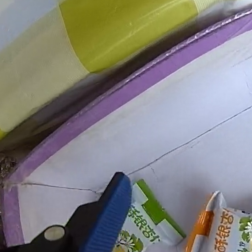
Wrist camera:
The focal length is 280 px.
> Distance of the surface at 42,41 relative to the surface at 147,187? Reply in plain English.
The surface at 42,41 lies at a distance from the surface at 147,187 of about 14.6 cm.
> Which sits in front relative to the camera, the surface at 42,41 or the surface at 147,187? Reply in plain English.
Depth-wise, of the surface at 42,41 and the surface at 147,187, the nearer is the surface at 42,41.
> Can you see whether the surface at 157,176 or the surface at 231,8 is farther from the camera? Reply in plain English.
Depth comparison of the surface at 157,176 and the surface at 231,8: the farther is the surface at 157,176.
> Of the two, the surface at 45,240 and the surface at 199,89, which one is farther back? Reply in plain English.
Between the surface at 45,240 and the surface at 199,89, the one lying at greater depth is the surface at 199,89.
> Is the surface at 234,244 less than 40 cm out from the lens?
yes
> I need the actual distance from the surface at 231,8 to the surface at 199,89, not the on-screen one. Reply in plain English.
As the crow flies, the surface at 231,8 to the surface at 199,89 is 5.5 cm.
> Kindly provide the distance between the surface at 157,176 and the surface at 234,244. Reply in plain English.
Going straight from the surface at 157,176 to the surface at 234,244 covers 8.8 cm.
